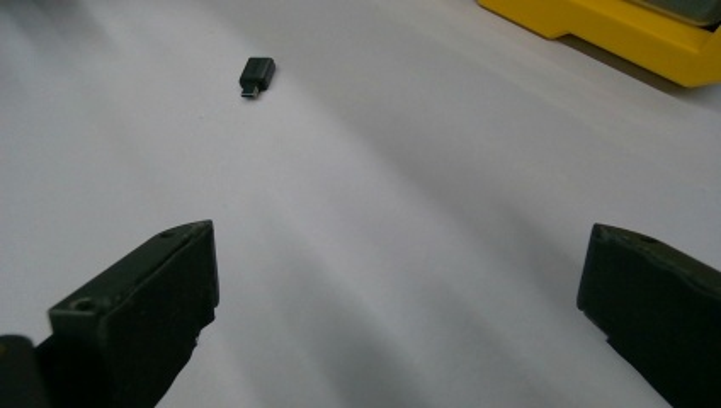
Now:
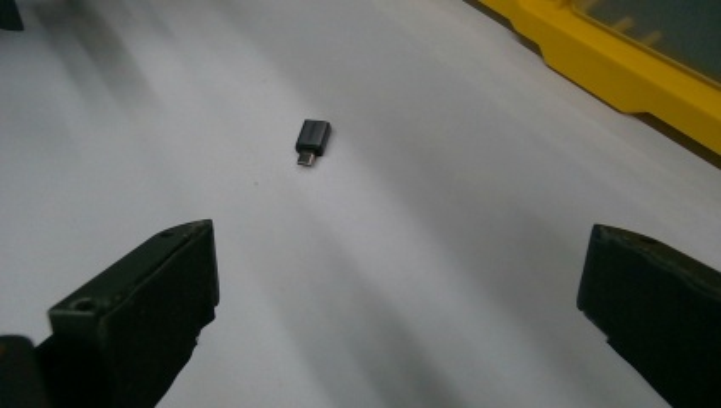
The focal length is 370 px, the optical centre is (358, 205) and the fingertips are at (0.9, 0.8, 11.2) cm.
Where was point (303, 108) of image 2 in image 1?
[247, 51]
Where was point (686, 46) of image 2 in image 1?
out of view
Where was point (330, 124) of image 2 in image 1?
[274, 62]
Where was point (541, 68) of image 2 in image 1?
[473, 7]
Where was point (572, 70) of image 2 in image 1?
[501, 4]
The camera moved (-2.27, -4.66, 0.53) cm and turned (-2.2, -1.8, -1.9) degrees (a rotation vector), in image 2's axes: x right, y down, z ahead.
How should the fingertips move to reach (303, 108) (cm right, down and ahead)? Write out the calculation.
Match in image 1: (247, 51)
Lens distortion: small
With the camera's turn undone = (247, 51) rotated by (2.2, 1.8, 1.9) degrees = (263, 32)
Parallax in y = 32 - 108 = -76 px
Pixels from centre = 32 - 205 = -173 px
Depth = (focal length * move down - pixels from centre * move ahead) / parallax = (370 * (-4.66) - (-173) * 0.53) / (-76) = (-1724.2 - (-91.69)) / (-76) = -1632.51 / (-76) = 21.5 cm
Right of the camera = (x - centre x) * depth / focal length = (303 - 358) * 21.5 / 370 = -3.2 cm
Down from the camera = (y - centre y) * depth / focal length = (108 - 205) * 21.5 / 370 = -5.6 cm
Offset = (right, down, depth) - fingertips = (-3.2, -5.6, 21.5) - (0.9, 0.8, 11.2) = (-4.1, -6.4, 10.3) cm
Between the fingers? no
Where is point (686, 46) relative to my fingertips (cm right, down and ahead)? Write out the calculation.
Match in image 1: out of view, so can't triangulate
Depth by eye ~ 16.1 cm
Right of the camera = (x - centre x) * depth / focal length = (686 - 358) * 16.1 / 370 = 14.3 cm
Down from the camera = (y - centre y) * depth / focal length = (46 - 205) * 16.1 / 370 = -6.9 cm
Offset = (right, down, depth) - fingertips = (14.3, -6.9, 16.1) - (0.9, 0.8, 11.2) = (13.4, -7.7, 4.9) cm
Between the fingers? no
